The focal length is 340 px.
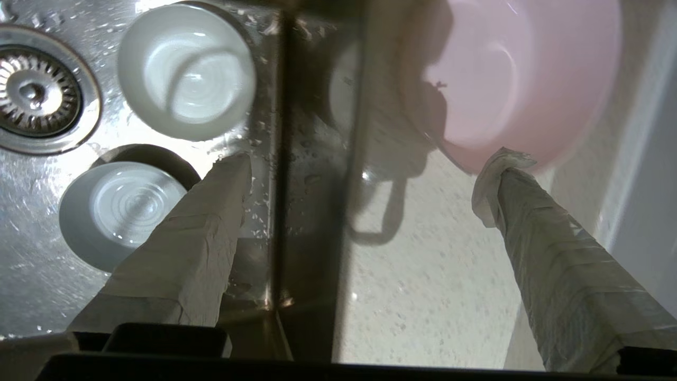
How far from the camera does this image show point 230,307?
45.0 centimetres

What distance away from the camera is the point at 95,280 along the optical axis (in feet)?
1.28

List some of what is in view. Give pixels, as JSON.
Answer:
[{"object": "pink bowl", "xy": [508, 79]}, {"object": "speckled counter", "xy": [423, 275]}]
